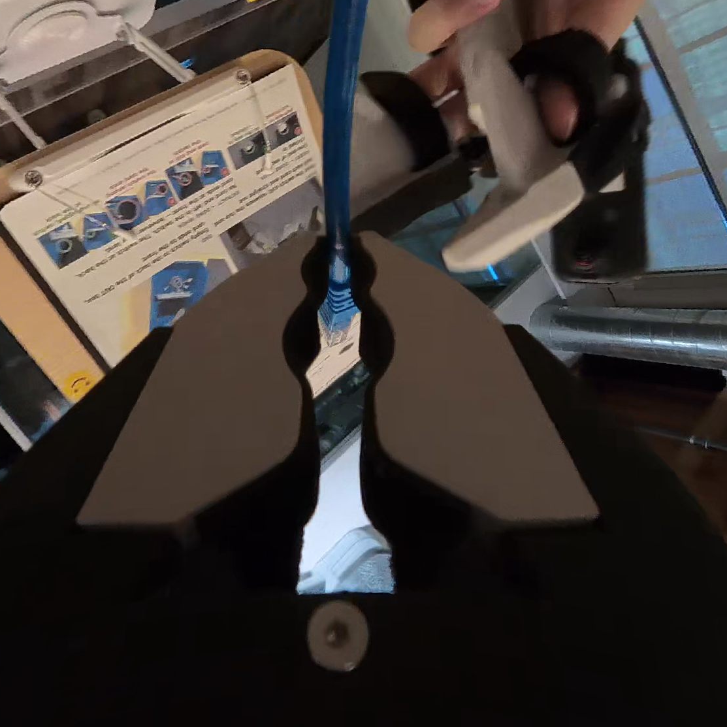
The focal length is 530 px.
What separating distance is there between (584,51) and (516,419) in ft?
0.529

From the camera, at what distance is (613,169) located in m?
0.179

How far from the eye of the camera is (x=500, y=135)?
0.163 meters

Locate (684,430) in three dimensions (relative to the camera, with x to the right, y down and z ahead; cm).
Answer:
(192.8, 34.9, 337.9)

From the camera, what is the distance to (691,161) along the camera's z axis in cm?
292.6

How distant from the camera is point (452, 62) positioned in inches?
8.30

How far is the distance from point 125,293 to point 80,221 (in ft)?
0.243

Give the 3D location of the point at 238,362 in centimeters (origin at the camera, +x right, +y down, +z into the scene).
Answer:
(-2.1, -0.1, 8.9)

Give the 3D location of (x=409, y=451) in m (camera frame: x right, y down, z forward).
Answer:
(0.006, 0.011, 0.076)

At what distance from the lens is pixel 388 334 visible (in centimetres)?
9.5

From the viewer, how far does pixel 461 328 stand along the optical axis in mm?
96

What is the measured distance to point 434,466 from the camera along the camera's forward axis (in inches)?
2.92

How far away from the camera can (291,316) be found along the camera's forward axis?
0.098 meters

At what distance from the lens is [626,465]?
0.248 feet

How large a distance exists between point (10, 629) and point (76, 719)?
0.049ft
